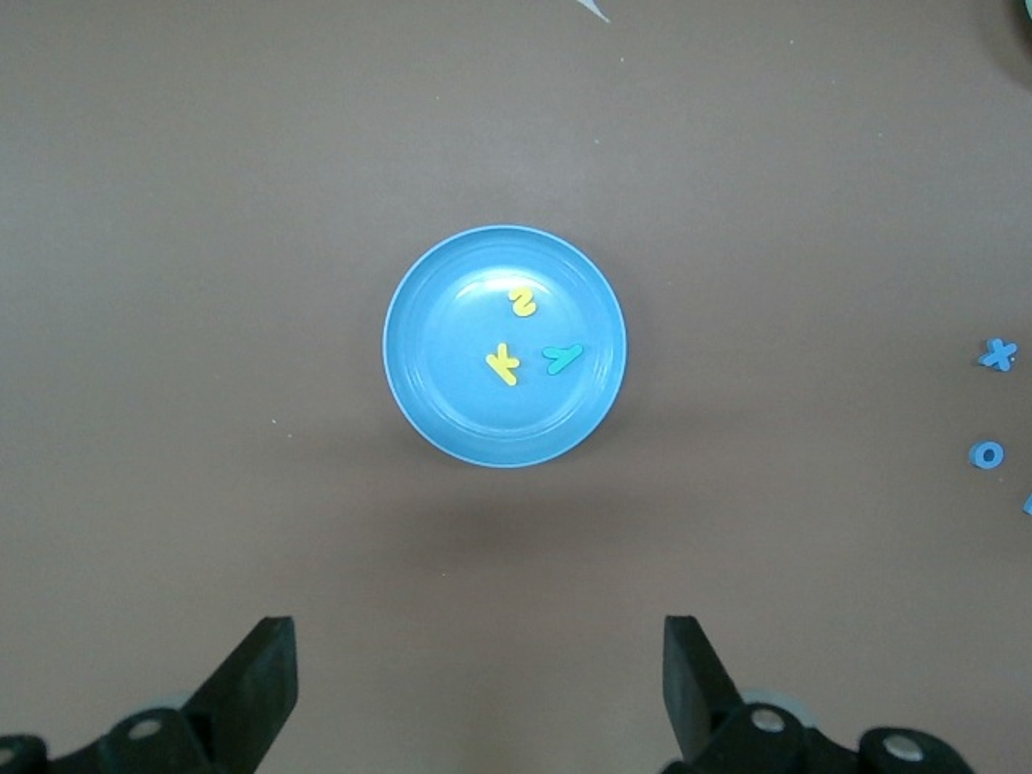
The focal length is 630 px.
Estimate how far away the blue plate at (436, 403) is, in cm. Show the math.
True size ≈ 19.8 cm
Edge pixels: (382, 346), (628, 346)
Size in pixels = 628 - 382 = 246 px
Distance = focal length · true size / size in pixels = 630 · 19.8 / 246 = 50.7 cm
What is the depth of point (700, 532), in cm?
55.8
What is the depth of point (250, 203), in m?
0.509
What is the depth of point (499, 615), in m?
0.570
